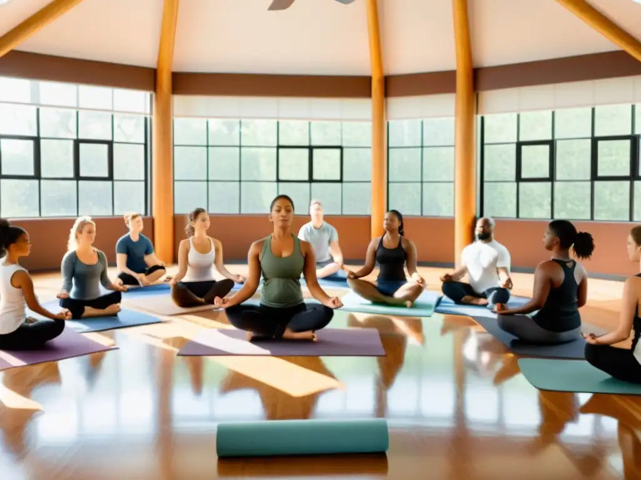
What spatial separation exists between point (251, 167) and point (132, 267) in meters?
6.83

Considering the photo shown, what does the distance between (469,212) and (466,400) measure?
5869mm

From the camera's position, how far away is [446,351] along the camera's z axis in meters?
4.71

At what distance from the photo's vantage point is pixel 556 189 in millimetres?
9250

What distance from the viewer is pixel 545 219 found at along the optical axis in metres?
8.98

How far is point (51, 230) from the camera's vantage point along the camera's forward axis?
898 centimetres

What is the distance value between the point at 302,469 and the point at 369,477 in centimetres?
27

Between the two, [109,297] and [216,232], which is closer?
[109,297]

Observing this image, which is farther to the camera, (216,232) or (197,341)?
(216,232)

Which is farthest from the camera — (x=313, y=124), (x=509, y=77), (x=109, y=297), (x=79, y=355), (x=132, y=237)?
(x=313, y=124)

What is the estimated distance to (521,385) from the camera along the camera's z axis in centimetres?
385

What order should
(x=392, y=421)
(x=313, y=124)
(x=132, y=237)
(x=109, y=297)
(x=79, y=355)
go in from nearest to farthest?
(x=392, y=421) < (x=79, y=355) < (x=109, y=297) < (x=132, y=237) < (x=313, y=124)

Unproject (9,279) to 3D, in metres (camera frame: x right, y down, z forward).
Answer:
(-1.97, 0.25, 4.32)

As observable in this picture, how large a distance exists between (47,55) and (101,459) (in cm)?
710

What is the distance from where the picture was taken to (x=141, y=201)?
9953 mm

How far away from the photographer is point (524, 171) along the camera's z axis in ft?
30.2

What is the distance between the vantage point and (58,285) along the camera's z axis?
7.74 metres

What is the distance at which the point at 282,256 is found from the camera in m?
4.87

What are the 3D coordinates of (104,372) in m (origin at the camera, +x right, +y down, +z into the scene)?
(-1.29, 0.79, 4.08)

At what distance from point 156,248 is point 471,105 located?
482 centimetres

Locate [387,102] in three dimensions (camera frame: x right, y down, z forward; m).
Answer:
(0.97, -1.98, 9.87)

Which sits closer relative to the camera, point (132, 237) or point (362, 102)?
point (132, 237)

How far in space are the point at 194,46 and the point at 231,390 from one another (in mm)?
6801
